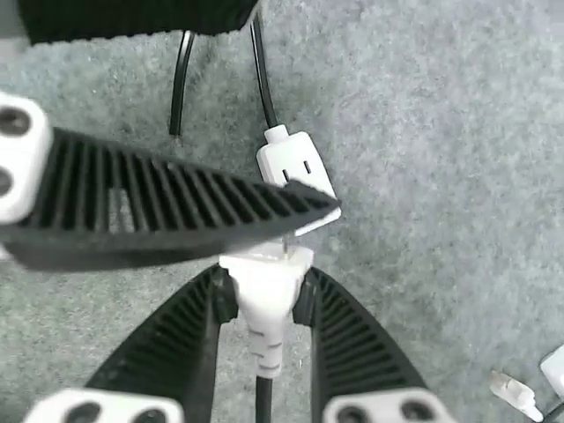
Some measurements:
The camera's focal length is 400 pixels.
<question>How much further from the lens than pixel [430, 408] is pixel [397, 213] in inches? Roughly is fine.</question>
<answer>6</answer>
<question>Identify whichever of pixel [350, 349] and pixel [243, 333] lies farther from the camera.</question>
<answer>pixel [243, 333]</answer>
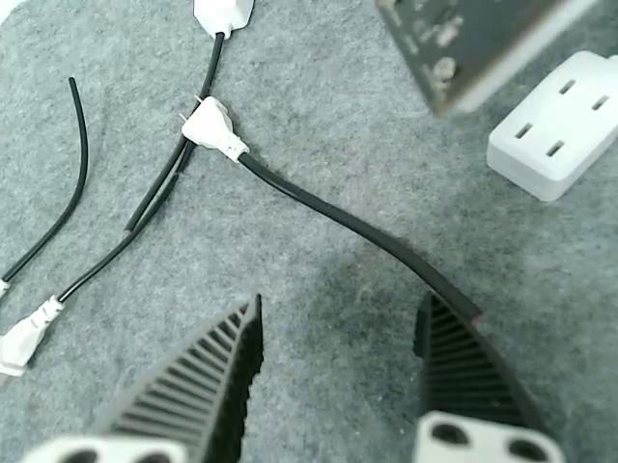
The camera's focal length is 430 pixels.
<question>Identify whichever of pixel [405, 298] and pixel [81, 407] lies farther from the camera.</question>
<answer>pixel [81, 407]</answer>
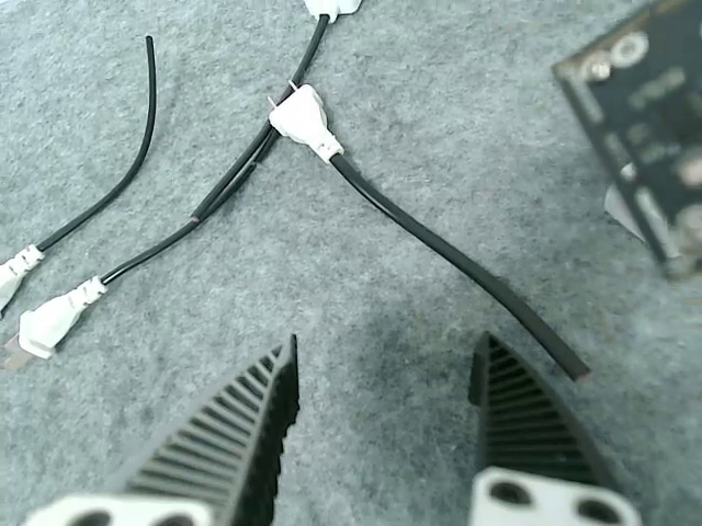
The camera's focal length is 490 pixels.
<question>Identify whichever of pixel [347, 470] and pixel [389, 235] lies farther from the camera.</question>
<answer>pixel [389, 235]</answer>
